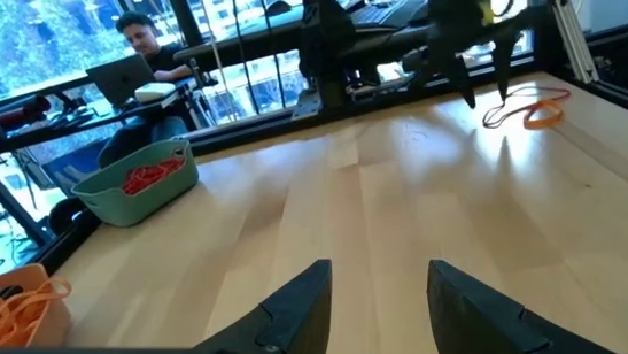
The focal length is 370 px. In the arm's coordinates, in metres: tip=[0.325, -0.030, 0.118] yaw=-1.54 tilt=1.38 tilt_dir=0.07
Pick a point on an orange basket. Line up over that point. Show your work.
Orange basket: at (22, 321)
Spot straight below the gripper: below the image
Offset right in the image: about -0.312 m
Offset up in the image: about 0.131 m
Image right, in the arm's axes = (cos(yaw), sin(yaw)) = (cos(-1.54), sin(-1.54)) = (0.031, -1.000)
Image up, in the arm's axes = (-sin(yaw), cos(yaw)) = (1.000, 0.031)
Move = offset right * image right + offset up * image up = -0.312 * (0.031, -1.000) + 0.131 * (1.000, 0.031) = (0.121, 0.316) m
New position = tip + move = (0.325, -0.030) + (0.121, 0.316) = (0.446, 0.286) m
Length of the move = sqrt(0.121^2 + 0.316^2) = 0.338 m
Lined up before the move (within 0.02 m)? 0.338 >= 0.02, so no
